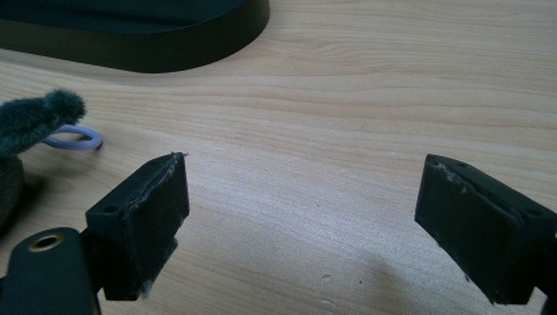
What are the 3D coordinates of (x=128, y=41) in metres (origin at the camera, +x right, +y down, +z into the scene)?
(-0.098, -0.076, 0.185)

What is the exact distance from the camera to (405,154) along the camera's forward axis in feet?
0.475

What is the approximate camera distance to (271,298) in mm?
109

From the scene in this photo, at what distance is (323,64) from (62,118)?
0.496 ft

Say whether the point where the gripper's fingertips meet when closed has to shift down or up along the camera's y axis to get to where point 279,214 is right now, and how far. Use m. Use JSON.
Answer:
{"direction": "down", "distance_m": 0.019}

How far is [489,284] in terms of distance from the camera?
66 mm

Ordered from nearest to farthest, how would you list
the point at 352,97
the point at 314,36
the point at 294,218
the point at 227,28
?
the point at 294,218 → the point at 352,97 → the point at 227,28 → the point at 314,36

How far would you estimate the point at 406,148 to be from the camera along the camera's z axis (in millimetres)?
147

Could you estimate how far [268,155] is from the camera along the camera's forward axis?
0.493 feet

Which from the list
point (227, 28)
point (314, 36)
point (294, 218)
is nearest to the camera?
point (294, 218)

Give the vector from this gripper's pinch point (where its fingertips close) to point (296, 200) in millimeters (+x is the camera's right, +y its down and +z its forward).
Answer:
(0, 13, 21)

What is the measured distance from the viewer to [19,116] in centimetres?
11.6

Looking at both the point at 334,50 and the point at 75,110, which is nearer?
the point at 75,110

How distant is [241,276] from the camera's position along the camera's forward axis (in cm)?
11.5

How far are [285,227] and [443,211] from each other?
0.065m

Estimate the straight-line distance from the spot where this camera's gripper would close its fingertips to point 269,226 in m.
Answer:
0.031

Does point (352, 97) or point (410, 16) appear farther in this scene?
point (410, 16)

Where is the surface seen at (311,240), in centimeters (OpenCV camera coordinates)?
(1.4, 3.6, 12.1)

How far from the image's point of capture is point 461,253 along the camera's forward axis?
0.074 metres

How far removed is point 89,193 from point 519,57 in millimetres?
270

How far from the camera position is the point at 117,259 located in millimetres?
64

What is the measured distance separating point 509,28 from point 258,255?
238 mm

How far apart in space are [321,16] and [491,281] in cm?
22.3

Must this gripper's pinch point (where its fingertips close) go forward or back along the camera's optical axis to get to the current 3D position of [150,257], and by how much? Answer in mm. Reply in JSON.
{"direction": "back", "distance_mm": 42}

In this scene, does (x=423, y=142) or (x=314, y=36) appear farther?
(x=314, y=36)

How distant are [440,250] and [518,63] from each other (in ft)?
0.481

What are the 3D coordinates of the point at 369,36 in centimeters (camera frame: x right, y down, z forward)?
(6.8, -9.0, 21.1)
